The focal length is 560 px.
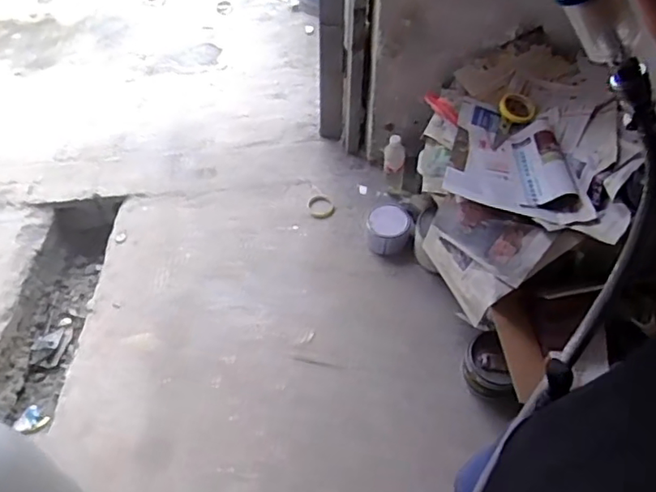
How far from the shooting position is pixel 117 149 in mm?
2101

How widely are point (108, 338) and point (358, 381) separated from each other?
726 millimetres

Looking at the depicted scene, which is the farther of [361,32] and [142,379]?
[361,32]

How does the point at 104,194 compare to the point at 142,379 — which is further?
the point at 104,194

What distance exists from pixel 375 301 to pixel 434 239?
0.308 metres

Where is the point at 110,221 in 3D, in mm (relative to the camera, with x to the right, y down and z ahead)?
(-778, -87, 2002)

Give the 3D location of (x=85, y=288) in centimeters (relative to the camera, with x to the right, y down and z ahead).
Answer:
(-85.5, 14.9, 197.1)

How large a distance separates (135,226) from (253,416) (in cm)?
78.6

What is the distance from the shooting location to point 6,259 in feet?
5.716

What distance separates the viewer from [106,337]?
1.603 meters

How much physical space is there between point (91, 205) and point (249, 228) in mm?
586

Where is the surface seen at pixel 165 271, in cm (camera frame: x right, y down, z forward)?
(-49.5, 7.7, 170.6)

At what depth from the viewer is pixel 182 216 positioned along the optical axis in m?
1.872

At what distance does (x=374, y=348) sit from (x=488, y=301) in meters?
0.381

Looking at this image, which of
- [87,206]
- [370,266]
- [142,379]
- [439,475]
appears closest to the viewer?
[439,475]

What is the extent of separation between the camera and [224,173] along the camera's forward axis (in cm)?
202.2

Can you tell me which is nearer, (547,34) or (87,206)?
(547,34)

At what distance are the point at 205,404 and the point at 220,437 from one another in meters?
0.094

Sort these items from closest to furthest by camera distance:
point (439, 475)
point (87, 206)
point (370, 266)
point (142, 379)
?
point (439, 475) → point (142, 379) → point (370, 266) → point (87, 206)

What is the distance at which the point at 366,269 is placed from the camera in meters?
1.713

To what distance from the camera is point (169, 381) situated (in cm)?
144.6

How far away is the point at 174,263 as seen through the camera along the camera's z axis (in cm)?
173.0

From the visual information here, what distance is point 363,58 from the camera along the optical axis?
1.873 meters
